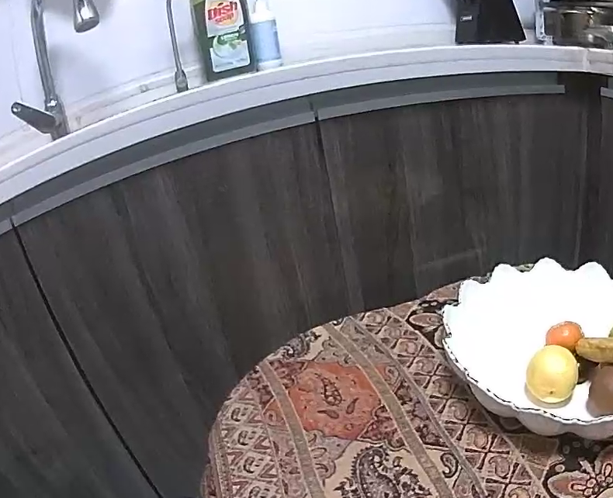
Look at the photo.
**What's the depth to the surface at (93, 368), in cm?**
61.8

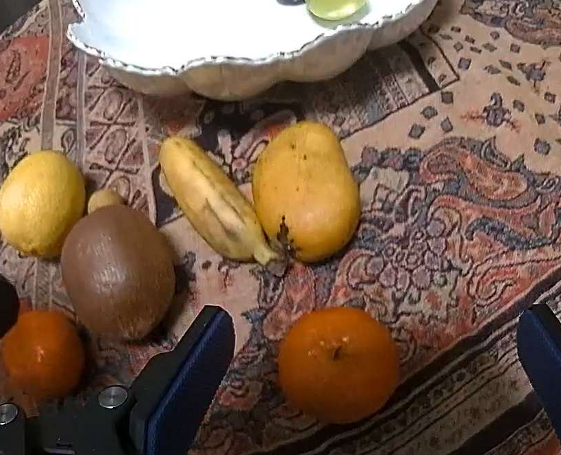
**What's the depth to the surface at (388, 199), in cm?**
21.1

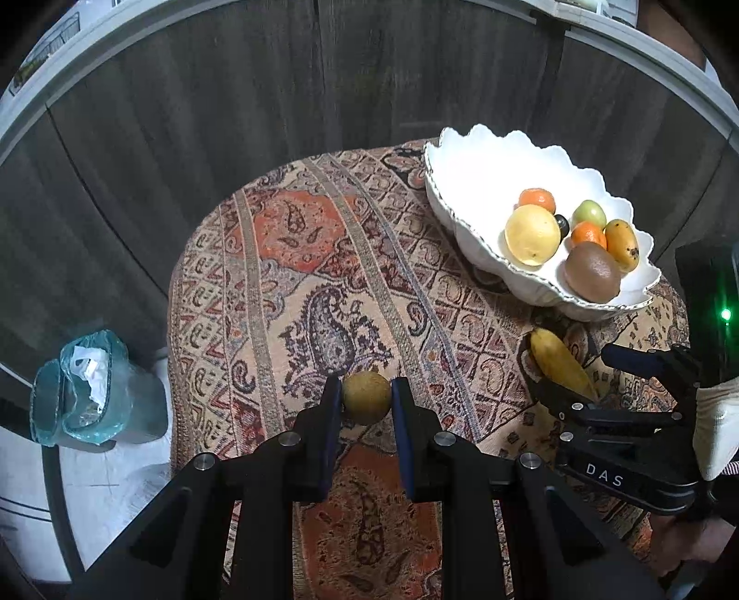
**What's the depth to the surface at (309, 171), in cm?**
33.6

